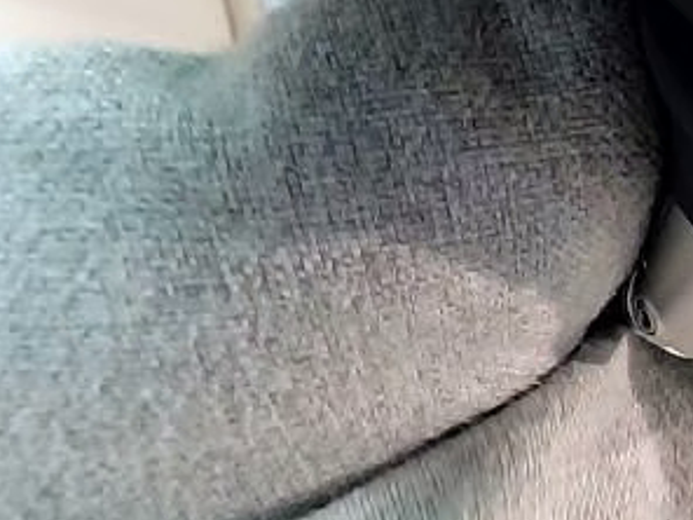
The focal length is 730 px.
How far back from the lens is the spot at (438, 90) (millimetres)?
62
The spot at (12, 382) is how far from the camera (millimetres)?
78
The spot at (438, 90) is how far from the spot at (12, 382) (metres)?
0.049
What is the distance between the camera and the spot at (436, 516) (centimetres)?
7.3
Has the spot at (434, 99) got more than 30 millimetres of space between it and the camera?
Yes
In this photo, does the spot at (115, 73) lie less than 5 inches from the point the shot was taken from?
Yes
